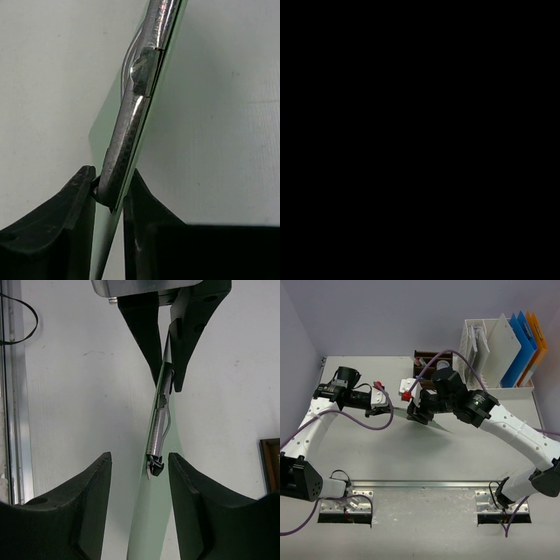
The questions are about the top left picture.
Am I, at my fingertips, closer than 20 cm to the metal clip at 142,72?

Yes.

